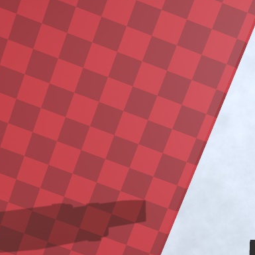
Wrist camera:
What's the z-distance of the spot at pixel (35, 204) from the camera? 6.2 in.
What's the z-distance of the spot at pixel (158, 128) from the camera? 6.1 in.
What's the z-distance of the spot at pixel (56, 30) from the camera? 5.8 in.
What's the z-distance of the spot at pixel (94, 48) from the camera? 5.9 in.
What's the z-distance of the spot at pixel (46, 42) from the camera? 5.8 in.
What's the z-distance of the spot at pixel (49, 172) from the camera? 6.2 in.
